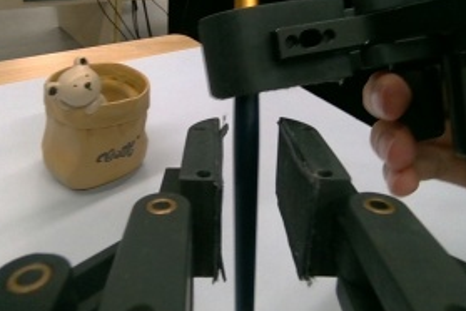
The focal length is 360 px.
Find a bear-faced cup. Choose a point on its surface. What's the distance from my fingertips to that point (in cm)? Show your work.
Where the fingertips would meet: pixel (243, 152), depth ≈ 11.4 cm
Bear-faced cup: pixel (94, 126), depth ≈ 25.4 cm
Forward = object depth − fingertip depth = 25.4 − 11.4 = 14.0 cm
Right of the fingertips ≈ -9.2 cm
Down from the fingertips ≈ -0.9 cm
Straight-line distance = √(forward² + right² + down²) = √(14.0² + (-9.2)² + (-0.9)²) = 16.8 cm
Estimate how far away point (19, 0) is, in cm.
132.1
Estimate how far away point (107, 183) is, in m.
0.29
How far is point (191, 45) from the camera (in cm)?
60.8
